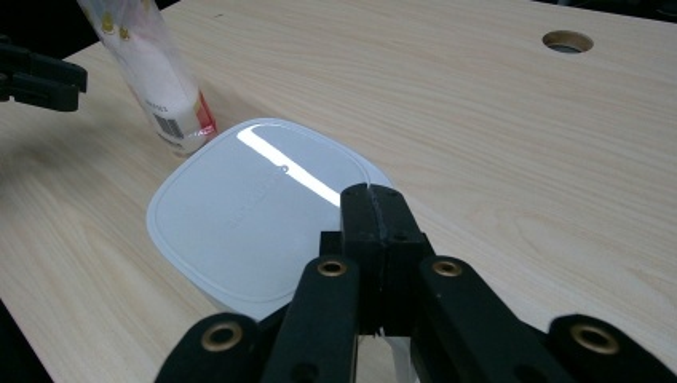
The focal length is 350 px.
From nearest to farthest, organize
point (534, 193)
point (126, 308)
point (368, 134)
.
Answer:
point (126, 308)
point (534, 193)
point (368, 134)

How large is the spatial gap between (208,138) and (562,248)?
0.276m

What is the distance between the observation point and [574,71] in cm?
34.0

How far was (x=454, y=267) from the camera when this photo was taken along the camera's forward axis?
74 mm

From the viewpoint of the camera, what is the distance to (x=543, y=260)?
8.70 inches

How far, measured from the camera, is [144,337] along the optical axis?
0.710 feet

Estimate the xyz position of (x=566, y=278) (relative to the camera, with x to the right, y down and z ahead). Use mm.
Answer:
(141, 53, 212)

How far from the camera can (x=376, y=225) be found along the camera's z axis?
0.089m

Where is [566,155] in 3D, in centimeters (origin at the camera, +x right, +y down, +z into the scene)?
(18.2, -2.9, 27.3)

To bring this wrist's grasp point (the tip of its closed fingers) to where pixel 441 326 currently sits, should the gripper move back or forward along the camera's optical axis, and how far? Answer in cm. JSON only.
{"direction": "back", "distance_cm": 5.1}

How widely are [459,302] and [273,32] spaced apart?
46.4cm

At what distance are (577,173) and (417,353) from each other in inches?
9.94

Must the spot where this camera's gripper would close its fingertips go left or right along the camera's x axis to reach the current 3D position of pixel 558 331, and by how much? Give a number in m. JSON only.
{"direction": "right", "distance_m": 0.029}

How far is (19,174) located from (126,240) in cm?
16.2

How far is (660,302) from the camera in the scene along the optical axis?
0.653 ft

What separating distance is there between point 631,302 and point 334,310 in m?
0.226

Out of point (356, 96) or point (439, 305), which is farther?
point (356, 96)

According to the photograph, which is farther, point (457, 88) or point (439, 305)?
point (457, 88)

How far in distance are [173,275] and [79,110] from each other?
270 mm

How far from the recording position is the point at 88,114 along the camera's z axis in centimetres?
37.9

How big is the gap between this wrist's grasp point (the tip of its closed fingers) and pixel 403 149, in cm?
19.5

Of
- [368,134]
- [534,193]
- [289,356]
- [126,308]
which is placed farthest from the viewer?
[368,134]

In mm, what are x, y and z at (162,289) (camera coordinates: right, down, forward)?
(-120, 67, 237)

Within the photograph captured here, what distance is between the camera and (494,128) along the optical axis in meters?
0.300

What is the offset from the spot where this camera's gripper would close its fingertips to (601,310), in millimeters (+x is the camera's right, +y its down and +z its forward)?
(144, 60, 87)

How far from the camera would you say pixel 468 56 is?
0.374 metres
